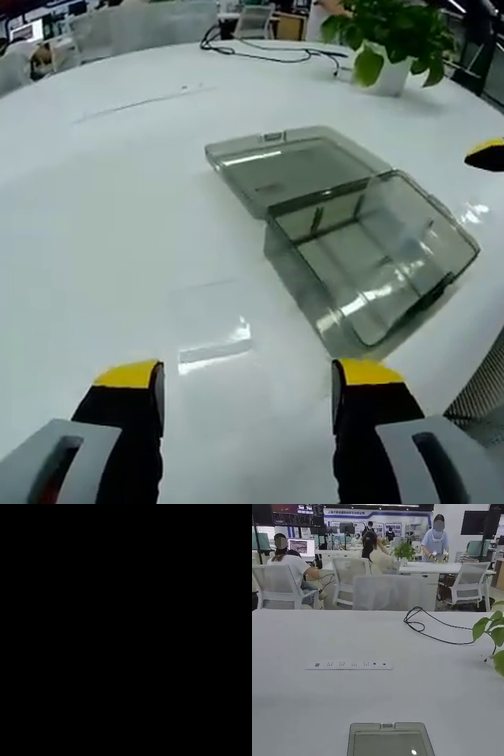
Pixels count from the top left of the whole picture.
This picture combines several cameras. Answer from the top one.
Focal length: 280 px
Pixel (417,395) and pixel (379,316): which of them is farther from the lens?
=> pixel (379,316)
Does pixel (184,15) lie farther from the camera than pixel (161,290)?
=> yep
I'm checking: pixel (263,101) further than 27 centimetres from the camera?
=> yep
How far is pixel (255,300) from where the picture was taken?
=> 19.6 centimetres
